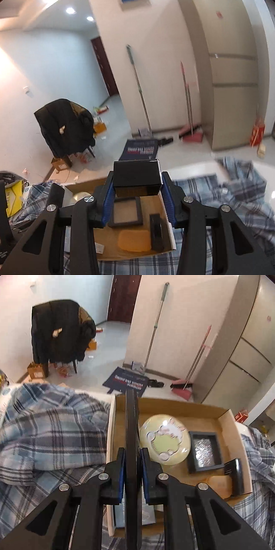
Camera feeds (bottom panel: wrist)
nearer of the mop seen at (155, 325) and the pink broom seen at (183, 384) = The mop
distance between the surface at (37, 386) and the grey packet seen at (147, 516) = 30 cm
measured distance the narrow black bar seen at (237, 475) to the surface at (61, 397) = 34 cm
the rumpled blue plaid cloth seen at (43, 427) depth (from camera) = 15 cm
